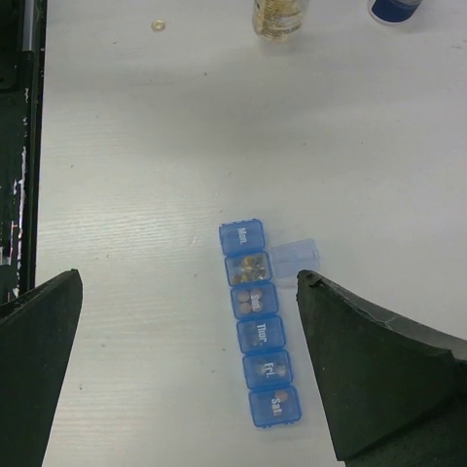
[INFO] axial distance tip to the bottle seen at [276, 18]: 327 mm
[INFO] the bottle seen at [276, 18] lateral side: Right
